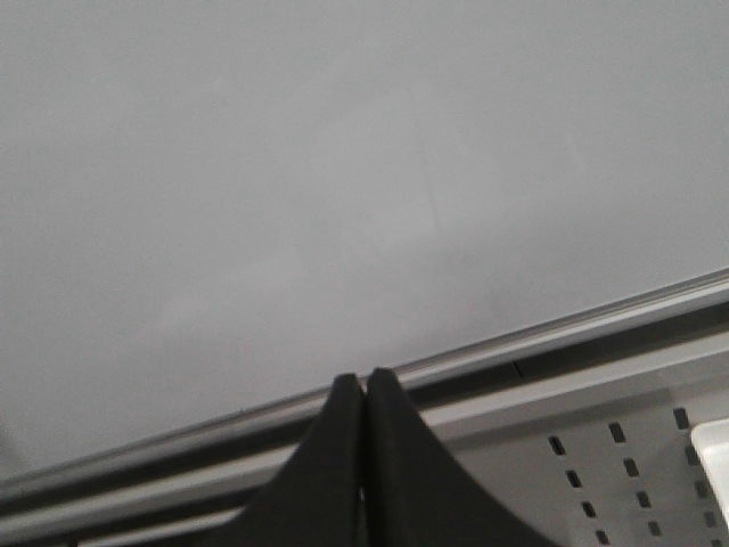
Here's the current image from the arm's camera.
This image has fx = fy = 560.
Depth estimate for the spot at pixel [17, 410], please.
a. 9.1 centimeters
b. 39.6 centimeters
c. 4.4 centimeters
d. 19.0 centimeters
b
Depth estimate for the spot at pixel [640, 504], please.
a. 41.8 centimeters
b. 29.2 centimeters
a
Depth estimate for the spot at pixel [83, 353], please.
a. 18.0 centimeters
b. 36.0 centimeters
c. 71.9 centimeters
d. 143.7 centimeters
b
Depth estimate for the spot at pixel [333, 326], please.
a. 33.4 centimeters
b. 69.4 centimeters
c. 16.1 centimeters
a
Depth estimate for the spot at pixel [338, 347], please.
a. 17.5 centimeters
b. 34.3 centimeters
b
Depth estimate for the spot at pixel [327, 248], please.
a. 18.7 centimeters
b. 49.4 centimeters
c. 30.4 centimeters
c
